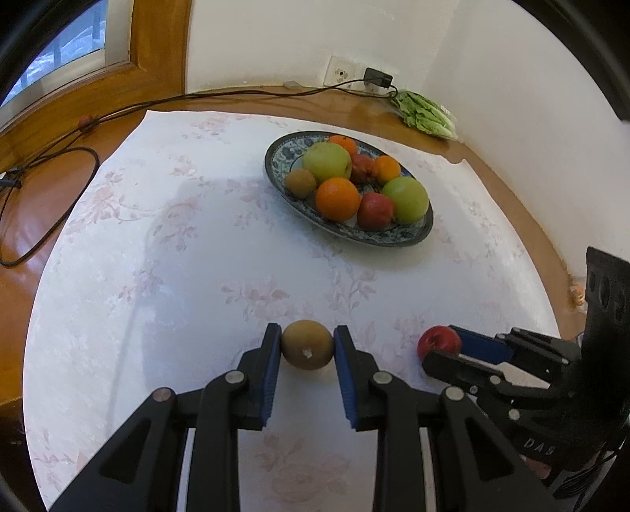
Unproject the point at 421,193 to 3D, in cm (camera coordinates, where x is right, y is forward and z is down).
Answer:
(10.3, 18.8, -6.7)

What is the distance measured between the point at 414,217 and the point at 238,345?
0.171 meters

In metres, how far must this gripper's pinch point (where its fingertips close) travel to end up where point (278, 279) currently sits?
0.043

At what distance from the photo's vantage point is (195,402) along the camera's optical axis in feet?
0.226

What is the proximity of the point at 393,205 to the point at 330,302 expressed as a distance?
94 mm

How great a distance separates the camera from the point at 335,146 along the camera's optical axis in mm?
189

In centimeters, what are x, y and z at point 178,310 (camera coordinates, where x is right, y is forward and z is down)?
(-7.6, 13.0, 2.5)

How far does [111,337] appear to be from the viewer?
0.108 meters

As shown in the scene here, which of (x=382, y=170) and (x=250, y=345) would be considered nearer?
(x=250, y=345)

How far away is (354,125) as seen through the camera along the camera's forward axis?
14.24 inches

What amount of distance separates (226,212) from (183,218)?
0.035m

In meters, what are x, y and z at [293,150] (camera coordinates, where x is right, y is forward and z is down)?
(-0.013, 0.233, -0.124)

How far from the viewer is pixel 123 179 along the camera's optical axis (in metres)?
0.173

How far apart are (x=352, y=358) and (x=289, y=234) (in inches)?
4.48

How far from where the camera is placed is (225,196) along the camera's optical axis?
0.188m

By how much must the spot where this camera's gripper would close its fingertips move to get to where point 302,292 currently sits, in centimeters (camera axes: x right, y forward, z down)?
(-0.1, 2.8, -1.9)

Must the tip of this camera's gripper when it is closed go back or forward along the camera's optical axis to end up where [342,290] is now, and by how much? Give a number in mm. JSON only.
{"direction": "forward", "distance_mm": 36}

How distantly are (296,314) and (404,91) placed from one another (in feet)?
1.999

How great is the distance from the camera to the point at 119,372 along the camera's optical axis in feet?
0.326

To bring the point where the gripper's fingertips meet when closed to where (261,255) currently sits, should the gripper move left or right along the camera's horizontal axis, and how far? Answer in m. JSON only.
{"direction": "left", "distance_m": 0.030}

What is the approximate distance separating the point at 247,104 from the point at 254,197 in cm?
25.9

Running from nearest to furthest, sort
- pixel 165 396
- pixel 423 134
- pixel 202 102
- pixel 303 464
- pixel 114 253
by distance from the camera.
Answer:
pixel 165 396
pixel 303 464
pixel 114 253
pixel 202 102
pixel 423 134

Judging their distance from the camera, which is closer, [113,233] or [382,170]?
[113,233]

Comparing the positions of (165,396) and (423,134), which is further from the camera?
(423,134)

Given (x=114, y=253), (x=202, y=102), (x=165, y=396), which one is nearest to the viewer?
(x=165, y=396)

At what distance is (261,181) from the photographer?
207mm

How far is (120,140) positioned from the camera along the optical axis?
21.8cm
